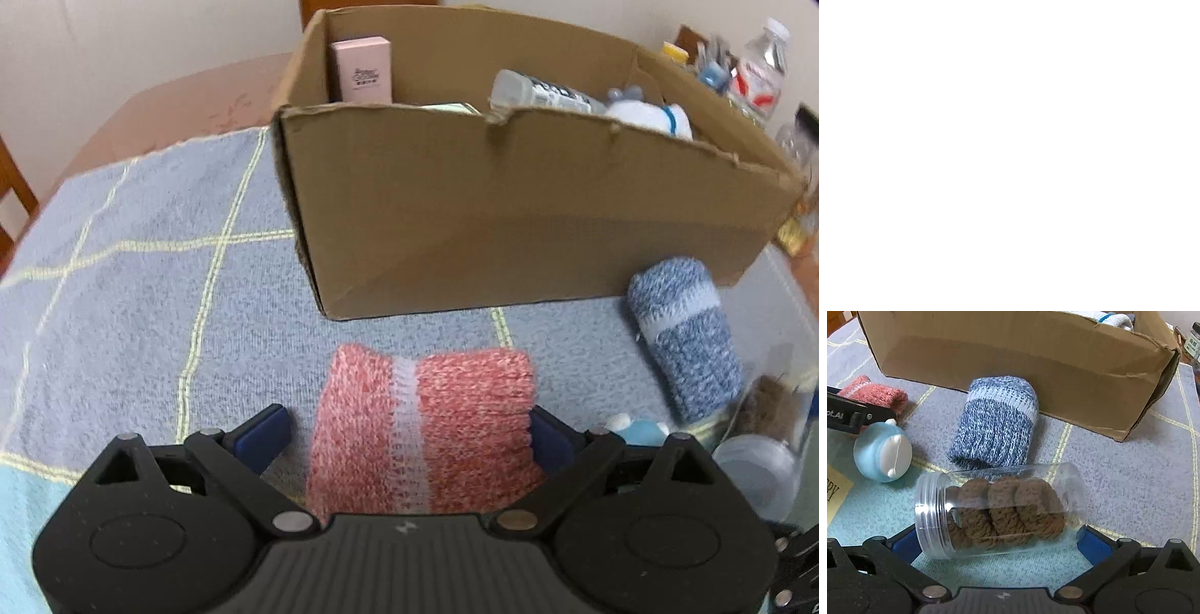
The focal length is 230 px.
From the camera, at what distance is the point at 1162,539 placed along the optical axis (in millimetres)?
148

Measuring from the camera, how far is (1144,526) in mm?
154

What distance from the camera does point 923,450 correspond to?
185 millimetres

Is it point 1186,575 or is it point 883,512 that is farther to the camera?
point 883,512

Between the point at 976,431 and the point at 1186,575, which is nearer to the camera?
the point at 1186,575

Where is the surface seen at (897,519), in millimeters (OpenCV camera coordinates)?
(-86, 42, 152)

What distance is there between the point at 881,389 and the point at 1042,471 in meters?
0.170

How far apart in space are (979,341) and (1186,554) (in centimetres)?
18.1

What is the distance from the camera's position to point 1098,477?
176 millimetres

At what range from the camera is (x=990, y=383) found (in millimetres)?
161

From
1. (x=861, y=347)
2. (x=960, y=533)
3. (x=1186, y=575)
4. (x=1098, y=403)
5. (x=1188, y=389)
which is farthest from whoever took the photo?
(x=861, y=347)

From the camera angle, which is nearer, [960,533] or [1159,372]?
[960,533]

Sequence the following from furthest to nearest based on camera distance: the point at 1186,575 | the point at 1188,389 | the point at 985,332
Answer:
the point at 1188,389 → the point at 985,332 → the point at 1186,575

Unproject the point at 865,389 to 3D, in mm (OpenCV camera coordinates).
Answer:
(-140, -71, 179)

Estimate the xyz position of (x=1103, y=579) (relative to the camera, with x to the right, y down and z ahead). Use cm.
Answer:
(2.8, 3.6, 6.1)

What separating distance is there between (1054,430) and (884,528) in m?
0.161

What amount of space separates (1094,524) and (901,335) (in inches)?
9.06

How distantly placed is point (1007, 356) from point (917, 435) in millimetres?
104

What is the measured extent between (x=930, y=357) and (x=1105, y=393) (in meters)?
0.156

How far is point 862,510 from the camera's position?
153mm

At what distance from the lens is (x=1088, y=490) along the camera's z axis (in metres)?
0.169

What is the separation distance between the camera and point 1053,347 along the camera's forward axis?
14.0 cm

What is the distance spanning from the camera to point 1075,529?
108 mm
